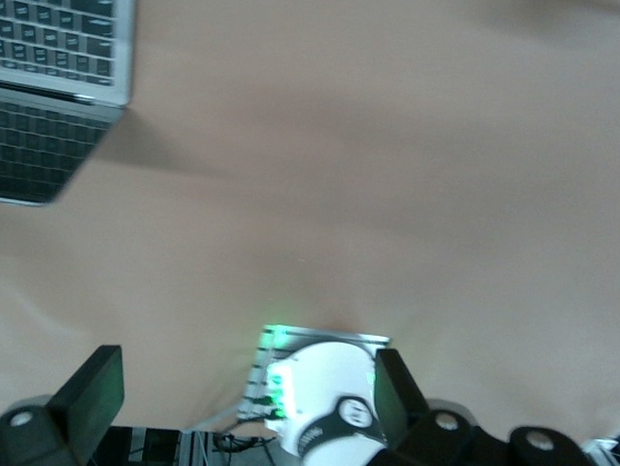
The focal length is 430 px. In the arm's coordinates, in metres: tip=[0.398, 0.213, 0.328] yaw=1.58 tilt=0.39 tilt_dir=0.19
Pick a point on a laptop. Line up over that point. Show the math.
Laptop: pixel (29, 10)
Spot straight below the gripper: (242, 106)
Offset right in the picture ≈ -0.187 m
Offset up in the picture ≈ 0.100 m
Picture right, in the arm's axes = (cos(yaw), sin(yaw)) = (cos(1.58), sin(1.58)) = (-0.009, 1.000)
Picture up, in the arm's axes = (-sin(yaw), cos(yaw)) = (-1.000, -0.009)
Move = offset right · picture right + offset up · picture up = -0.187 · (-0.009, 1.000) + 0.100 · (-1.000, -0.009) = (-0.098, -0.188) m
Goal = tip + move = (0.398, 0.213) + (-0.098, -0.188) = (0.300, 0.025) m
Length of the move = √((-0.098)² + (-0.188)²) = 0.212 m
Lined up to begin with (within 0.02 m)? 0.212 ≥ 0.02, so no
